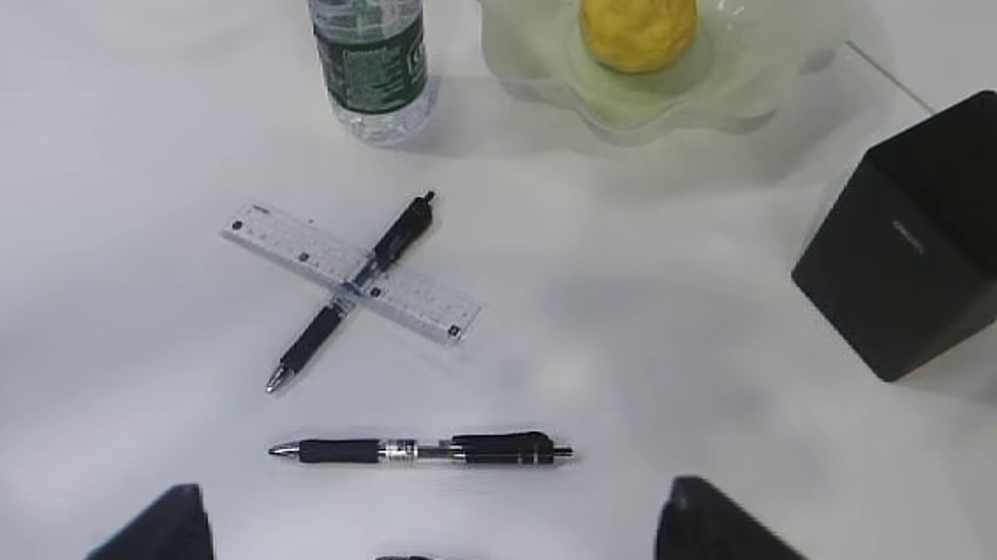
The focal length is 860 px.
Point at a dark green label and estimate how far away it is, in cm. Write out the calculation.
Position in the image: (376, 76)
Edges: (324, 74), (425, 61)
Size in pixels = sqrt((425 - 324)^2 + (74 - 61)^2) = 102 px
True size: about 5.7 cm
Depth = focal length * true size / size in pixels = 860 * 5.7 / 102 = 48.1 cm
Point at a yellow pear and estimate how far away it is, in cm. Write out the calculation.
Position in the image: (638, 14)
Edges: (582, 4), (694, 4)
Size in pixels = 694 - 582 = 112 px
True size: about 6.3 cm
Depth = focal length * true size / size in pixels = 860 * 6.3 / 112 = 48.4 cm
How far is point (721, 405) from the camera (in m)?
0.428
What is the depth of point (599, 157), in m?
0.506
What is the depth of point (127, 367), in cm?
45.7
